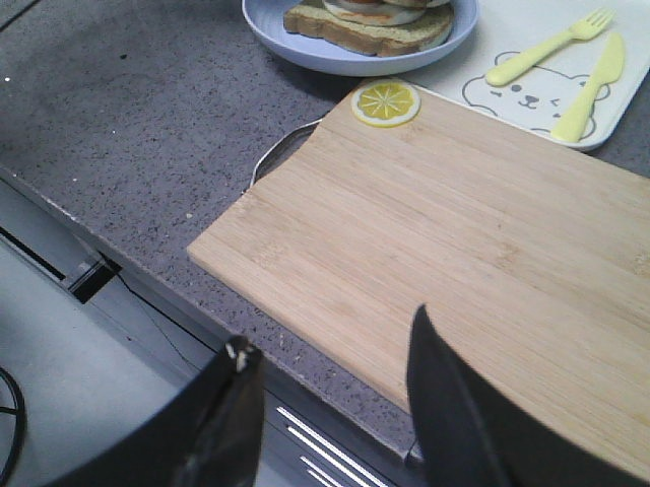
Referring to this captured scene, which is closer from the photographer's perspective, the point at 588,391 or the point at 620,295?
the point at 588,391

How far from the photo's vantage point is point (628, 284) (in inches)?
12.43

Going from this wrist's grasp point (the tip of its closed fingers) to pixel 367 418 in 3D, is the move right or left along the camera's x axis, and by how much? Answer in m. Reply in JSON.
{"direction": "right", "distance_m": 0.024}

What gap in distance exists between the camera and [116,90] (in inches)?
18.98

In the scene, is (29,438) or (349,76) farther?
(29,438)

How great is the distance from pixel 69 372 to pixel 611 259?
1.19 m

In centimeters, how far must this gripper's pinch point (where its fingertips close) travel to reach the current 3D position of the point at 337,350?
19.4

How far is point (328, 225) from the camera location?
1.176 ft

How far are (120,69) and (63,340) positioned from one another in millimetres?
941

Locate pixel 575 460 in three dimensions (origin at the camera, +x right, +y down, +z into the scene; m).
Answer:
(0.032, 0.029, 0.064)

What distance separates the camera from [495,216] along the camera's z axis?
353 mm

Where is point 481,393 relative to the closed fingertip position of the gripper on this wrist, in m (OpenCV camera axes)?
(0.024, -0.005, -0.033)

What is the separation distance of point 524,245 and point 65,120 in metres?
0.41

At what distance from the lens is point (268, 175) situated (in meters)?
0.39

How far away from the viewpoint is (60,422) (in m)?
1.11

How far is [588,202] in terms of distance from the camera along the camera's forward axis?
35.5cm

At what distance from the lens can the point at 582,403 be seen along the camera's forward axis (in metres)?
0.28

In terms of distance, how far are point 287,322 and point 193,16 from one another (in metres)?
0.39

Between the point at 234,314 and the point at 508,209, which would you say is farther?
the point at 508,209

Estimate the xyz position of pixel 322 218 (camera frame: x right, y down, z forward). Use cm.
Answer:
(0.0, -0.9, 36.2)

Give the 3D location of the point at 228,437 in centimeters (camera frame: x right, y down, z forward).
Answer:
(-1.6, 3.5, 8.5)

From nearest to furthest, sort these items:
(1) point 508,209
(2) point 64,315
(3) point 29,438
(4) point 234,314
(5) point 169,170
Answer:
(4) point 234,314, (1) point 508,209, (5) point 169,170, (3) point 29,438, (2) point 64,315

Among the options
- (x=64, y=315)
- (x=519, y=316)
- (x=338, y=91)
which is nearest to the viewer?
(x=519, y=316)

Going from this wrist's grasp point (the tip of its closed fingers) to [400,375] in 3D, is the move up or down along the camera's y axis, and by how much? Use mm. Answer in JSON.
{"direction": "down", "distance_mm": 52}

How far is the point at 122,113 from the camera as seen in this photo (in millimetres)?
462

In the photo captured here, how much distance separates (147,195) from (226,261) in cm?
10.6

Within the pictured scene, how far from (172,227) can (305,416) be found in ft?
0.57
